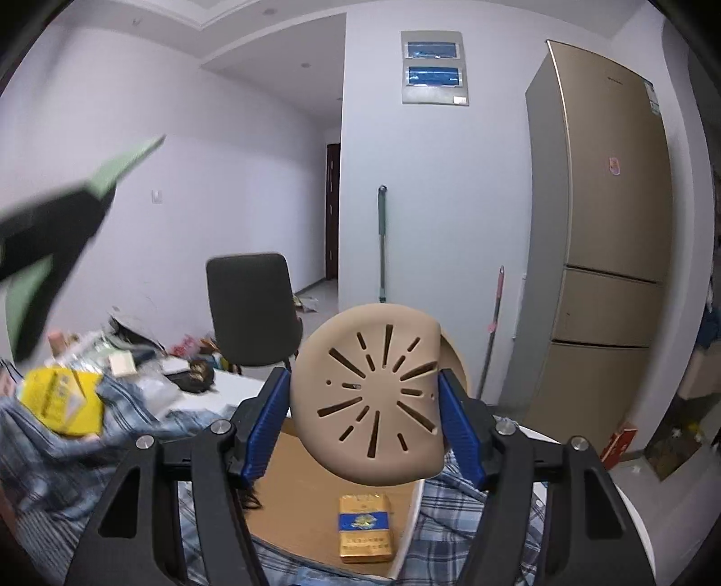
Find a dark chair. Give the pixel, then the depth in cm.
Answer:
(253, 307), 108.9 cm

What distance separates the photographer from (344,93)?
1161 millimetres

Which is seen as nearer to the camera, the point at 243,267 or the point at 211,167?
the point at 243,267

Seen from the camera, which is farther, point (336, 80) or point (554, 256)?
point (336, 80)

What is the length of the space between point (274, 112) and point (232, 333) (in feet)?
8.64

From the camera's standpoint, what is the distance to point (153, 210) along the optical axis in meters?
1.42

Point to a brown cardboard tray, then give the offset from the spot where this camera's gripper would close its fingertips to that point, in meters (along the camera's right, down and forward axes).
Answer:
[298,505], offset (-0.073, 0.205, 0.128)

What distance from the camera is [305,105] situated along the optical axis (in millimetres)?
2742

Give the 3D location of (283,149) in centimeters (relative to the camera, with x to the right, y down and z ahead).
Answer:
(-87.8, -177.0, 280.2)

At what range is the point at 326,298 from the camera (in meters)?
3.56

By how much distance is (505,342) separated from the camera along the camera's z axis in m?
1.28

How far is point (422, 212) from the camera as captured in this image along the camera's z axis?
124.1 cm

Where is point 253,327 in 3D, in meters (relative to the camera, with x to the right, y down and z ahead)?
(-0.455, 0.111, 1.126)

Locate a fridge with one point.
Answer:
[600,226]

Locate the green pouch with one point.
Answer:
(126, 162)

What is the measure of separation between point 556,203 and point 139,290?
2246 mm

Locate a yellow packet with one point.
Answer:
(63, 401)

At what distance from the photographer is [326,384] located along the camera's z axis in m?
0.11

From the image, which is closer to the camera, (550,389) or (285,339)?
(550,389)

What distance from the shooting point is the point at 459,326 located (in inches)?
52.47

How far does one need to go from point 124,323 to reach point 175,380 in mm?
220

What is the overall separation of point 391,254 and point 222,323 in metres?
0.85
